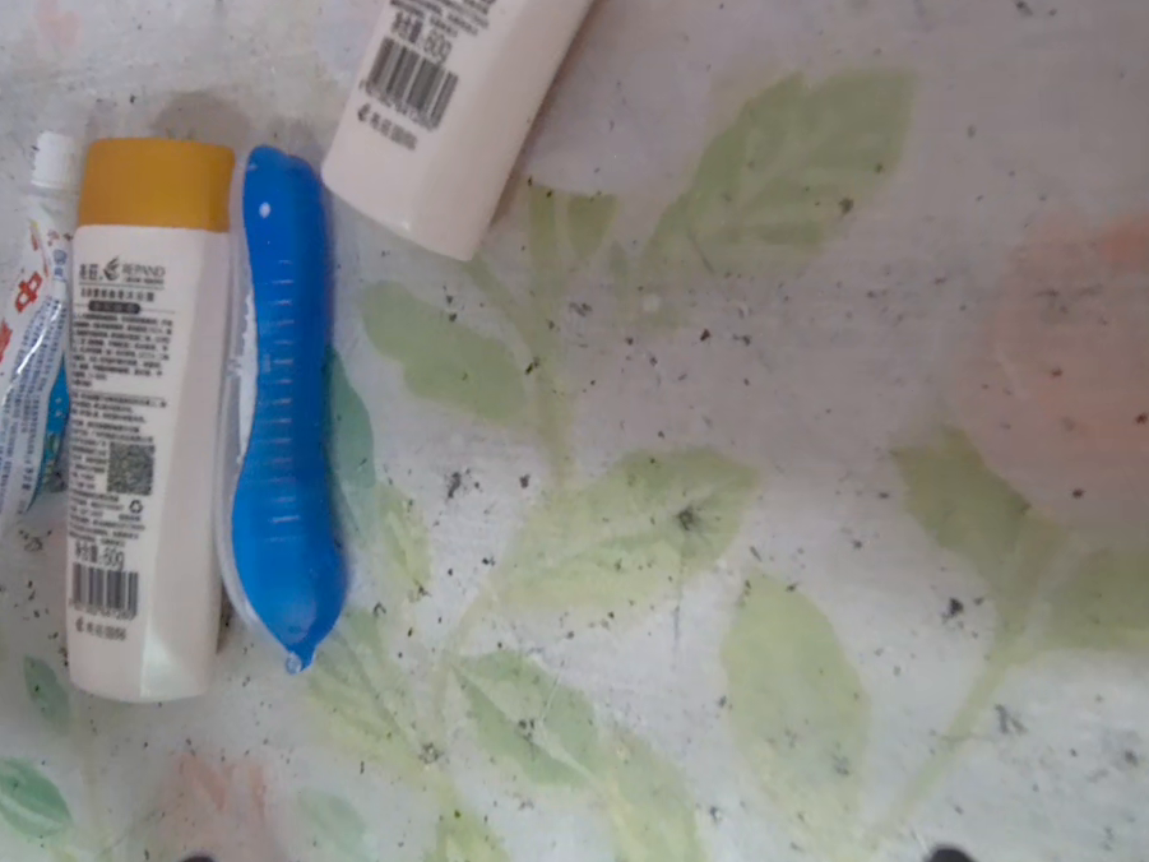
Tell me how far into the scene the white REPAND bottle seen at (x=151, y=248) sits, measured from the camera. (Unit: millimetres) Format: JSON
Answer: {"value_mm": 191}
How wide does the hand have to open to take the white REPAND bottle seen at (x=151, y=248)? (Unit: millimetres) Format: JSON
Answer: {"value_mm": 34}
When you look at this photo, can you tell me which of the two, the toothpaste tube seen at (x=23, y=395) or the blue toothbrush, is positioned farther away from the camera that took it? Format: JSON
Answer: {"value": "toothpaste tube"}
